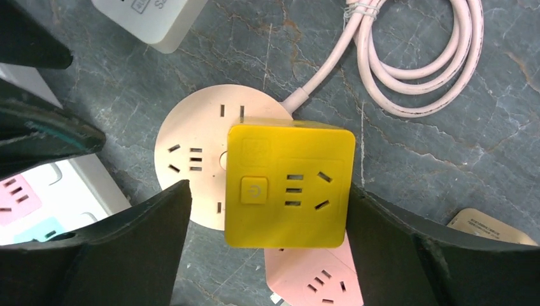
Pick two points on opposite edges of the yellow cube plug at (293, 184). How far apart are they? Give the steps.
True size ≈ 5.7 cm
Edge pixels: (226, 182), (349, 186)
Size in the image = √((349 − 226)² + (186 − 182)²) = 123 px
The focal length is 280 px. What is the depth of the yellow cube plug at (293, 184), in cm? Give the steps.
Distance = focal length × true size ÷ size in the image = 280 × 5.7 ÷ 123 = 13.0 cm
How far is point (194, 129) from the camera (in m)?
0.178
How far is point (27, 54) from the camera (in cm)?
15.0
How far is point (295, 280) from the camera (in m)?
0.170
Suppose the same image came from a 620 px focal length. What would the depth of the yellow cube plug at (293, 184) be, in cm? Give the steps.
Distance = focal length × true size ÷ size in the image = 620 × 5.7 ÷ 123 = 28.7 cm
